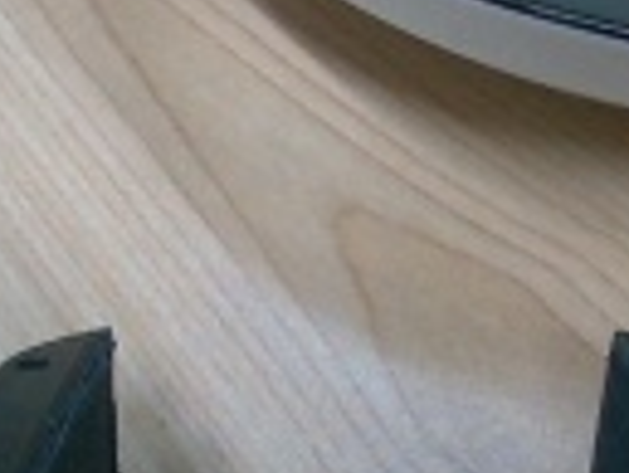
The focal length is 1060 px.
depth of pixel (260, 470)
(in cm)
11.1
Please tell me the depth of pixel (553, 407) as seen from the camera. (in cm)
11.6
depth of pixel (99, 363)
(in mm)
89
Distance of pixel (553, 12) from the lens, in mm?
107
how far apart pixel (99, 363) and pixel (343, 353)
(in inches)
1.5
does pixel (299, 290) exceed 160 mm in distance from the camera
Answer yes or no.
No.
